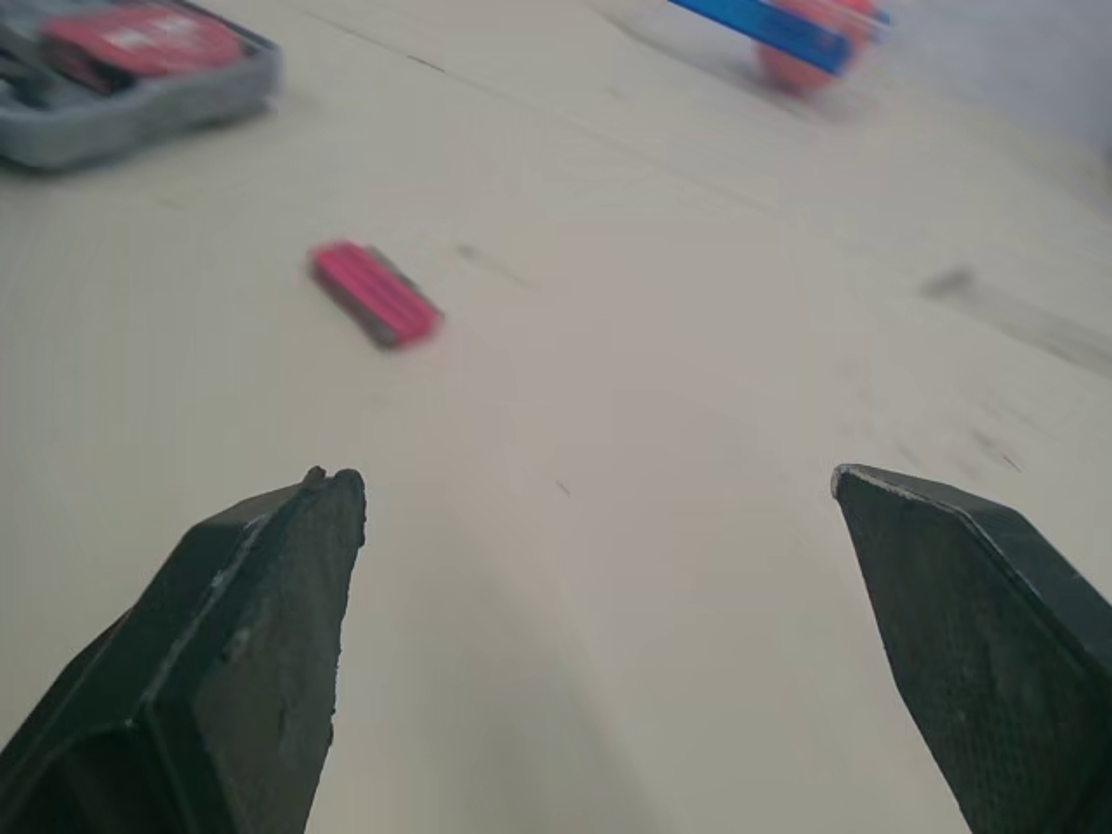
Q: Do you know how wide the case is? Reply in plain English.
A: Somewhere near 2.1 centimeters.
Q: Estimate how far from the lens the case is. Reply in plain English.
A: 21.2 centimeters or so.
